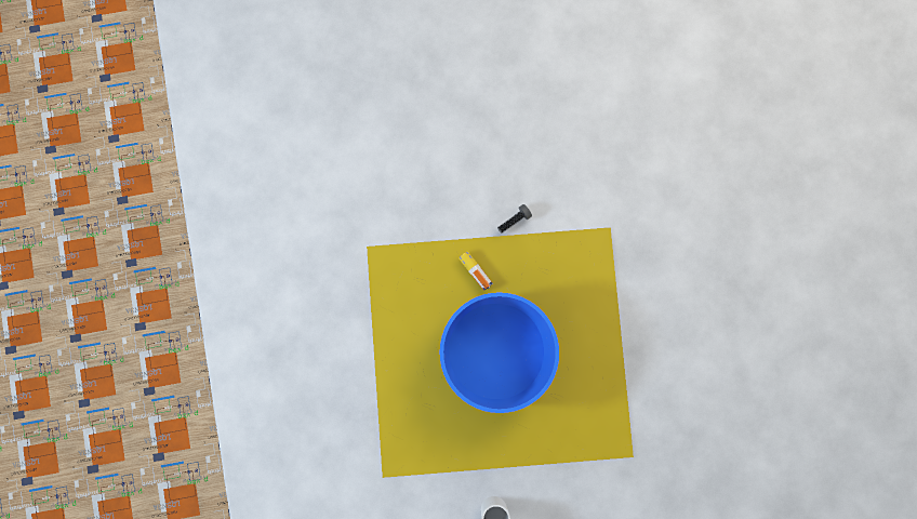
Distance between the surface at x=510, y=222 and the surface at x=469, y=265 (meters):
0.072 m
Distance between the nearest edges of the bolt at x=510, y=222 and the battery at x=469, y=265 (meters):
0.045 m
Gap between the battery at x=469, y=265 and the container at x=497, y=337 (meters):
0.012 m
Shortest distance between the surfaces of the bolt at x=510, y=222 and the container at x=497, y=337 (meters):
0.079 m
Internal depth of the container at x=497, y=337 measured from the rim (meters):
0.064 m
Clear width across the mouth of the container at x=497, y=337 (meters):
0.125 m
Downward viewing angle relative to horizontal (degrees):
84°
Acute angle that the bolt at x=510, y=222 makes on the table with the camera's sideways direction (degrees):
36°
